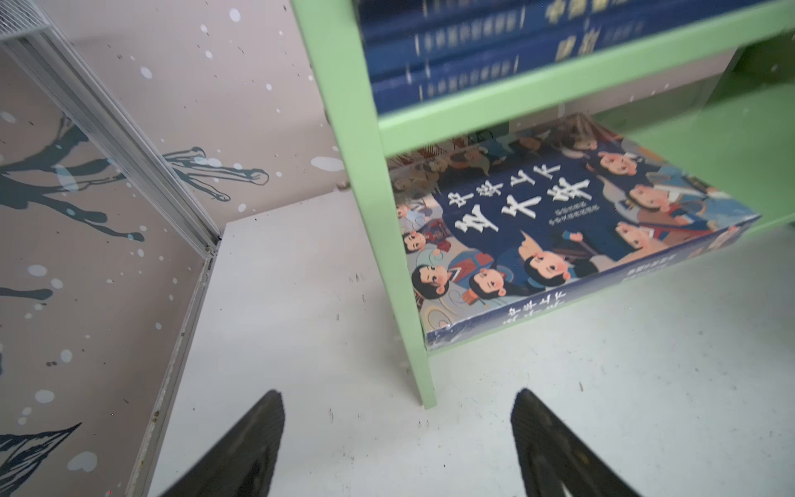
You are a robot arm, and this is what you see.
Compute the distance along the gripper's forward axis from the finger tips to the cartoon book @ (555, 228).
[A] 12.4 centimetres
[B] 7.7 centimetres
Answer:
A
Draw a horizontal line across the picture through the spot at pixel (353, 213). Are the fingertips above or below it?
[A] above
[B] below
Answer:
B
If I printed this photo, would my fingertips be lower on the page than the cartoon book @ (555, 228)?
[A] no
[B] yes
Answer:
B
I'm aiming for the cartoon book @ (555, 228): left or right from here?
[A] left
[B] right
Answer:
B
